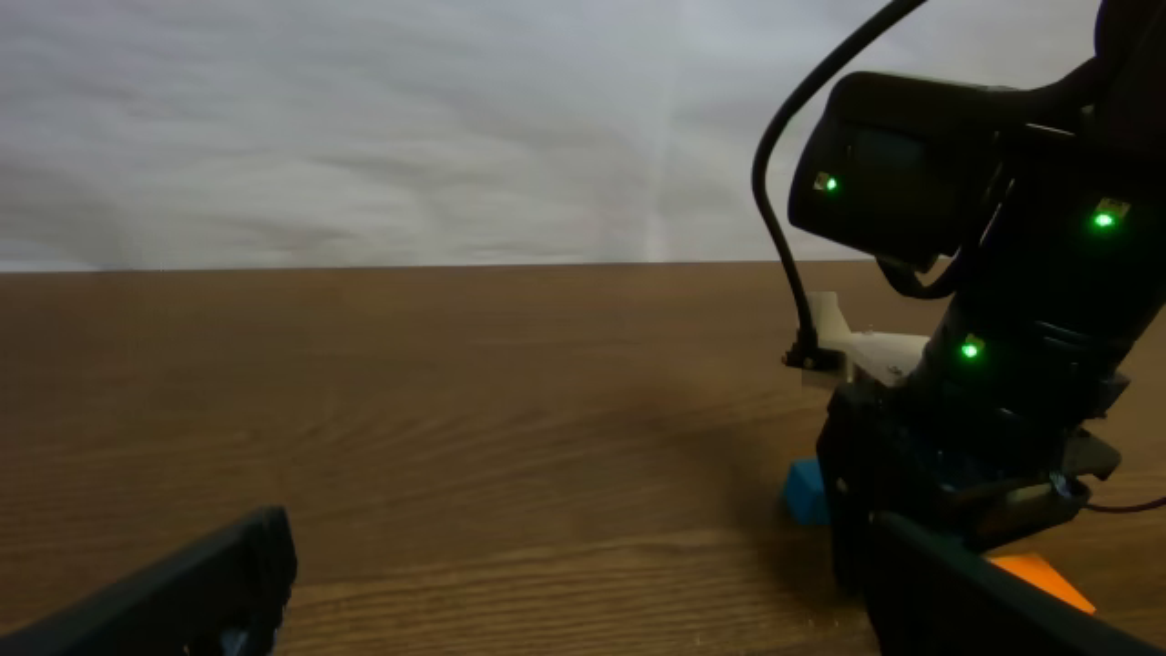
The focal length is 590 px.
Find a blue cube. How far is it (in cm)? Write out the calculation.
Pixel: (806, 492)
Opposite edges: (800, 459), (809, 524)
Apparent span = sqrt((809 - 800)**2 + (524 - 459)**2) = 66 px
Actual span ~ 3.7 cm
Depth = focal length * actual span / apparent span = 590 * 3.7 / 66 = 33.1 cm
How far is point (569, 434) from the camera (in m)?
0.401
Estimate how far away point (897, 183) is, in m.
0.199
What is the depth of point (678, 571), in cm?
31.0
